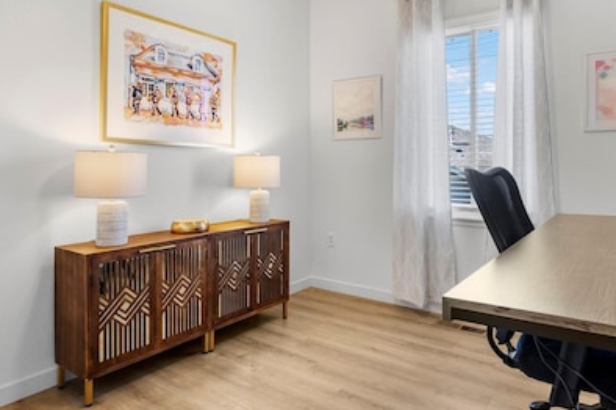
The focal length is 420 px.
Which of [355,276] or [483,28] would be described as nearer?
[483,28]

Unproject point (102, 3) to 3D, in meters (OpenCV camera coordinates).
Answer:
(-1.12, -1.12, 2.41)

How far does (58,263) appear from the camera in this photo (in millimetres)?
2311

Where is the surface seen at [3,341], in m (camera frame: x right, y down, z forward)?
(-1.40, 0.62, 2.23)

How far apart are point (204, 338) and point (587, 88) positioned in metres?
2.82

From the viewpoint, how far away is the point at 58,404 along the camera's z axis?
2210 mm

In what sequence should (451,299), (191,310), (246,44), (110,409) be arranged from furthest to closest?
(246,44) → (191,310) → (110,409) → (451,299)

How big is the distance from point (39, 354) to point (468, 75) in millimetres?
3085

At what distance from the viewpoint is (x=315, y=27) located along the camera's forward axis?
3.71m

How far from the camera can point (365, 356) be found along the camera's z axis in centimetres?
251

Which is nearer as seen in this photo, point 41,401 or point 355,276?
point 41,401

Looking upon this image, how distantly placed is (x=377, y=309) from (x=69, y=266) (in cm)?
206

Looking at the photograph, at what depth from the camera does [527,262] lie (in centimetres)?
99

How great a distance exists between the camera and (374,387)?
2162 millimetres

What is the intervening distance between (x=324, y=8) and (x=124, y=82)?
1935mm

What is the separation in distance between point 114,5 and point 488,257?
280cm

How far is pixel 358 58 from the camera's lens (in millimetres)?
3453

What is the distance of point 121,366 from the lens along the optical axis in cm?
228

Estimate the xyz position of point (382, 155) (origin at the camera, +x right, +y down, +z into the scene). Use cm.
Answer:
(63, -41, 341)

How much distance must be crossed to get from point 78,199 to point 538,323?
2.37 meters

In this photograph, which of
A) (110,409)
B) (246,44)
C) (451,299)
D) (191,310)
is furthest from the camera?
(246,44)

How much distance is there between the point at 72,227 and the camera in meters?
2.42

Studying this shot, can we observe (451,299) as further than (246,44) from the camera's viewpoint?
No
